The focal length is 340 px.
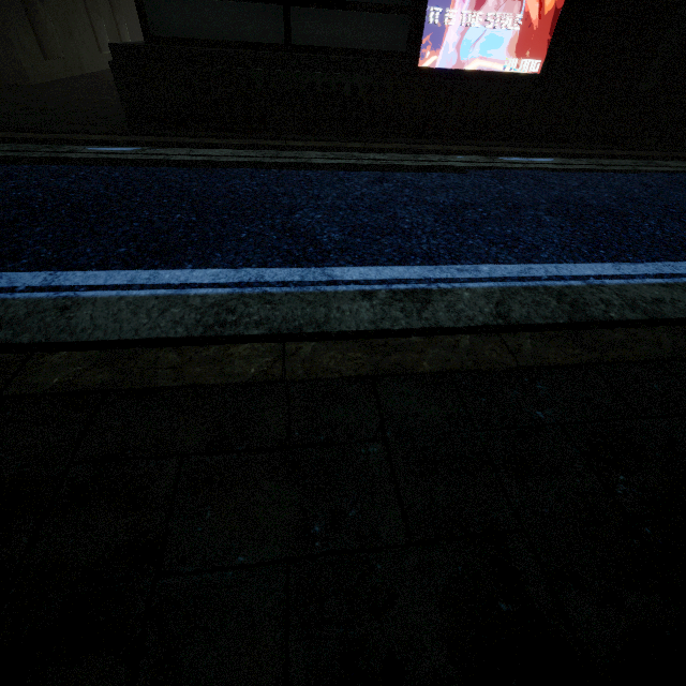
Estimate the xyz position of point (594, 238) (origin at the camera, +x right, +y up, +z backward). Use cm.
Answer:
(234, 97, -319)

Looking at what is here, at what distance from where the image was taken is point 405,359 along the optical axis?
1.82 metres

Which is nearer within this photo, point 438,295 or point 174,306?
point 174,306

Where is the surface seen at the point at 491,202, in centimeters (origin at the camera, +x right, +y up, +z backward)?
(164, 156, -379)

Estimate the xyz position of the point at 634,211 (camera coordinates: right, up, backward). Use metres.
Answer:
(3.22, 1.45, -3.80)

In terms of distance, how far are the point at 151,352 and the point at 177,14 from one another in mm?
5639

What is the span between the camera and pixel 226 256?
2588mm

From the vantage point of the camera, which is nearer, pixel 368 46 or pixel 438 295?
pixel 438 295

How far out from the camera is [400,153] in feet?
17.4

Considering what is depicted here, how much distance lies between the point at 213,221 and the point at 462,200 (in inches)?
103

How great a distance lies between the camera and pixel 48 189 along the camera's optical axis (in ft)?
11.2

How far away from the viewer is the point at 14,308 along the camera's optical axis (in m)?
2.01

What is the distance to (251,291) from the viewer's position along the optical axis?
2.27m

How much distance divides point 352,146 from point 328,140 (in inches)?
17.0

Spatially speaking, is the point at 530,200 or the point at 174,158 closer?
the point at 530,200

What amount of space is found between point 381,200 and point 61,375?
3.14m

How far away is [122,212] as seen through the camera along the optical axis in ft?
10.1

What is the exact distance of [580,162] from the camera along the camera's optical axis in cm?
536

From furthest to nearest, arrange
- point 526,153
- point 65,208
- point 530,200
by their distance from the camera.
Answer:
point 526,153
point 530,200
point 65,208

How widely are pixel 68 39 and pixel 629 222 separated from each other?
14.1 meters

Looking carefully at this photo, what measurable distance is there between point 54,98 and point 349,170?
6978 mm

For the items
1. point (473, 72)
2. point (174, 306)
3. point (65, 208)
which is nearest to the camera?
point (174, 306)

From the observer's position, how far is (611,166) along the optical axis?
17.3 feet
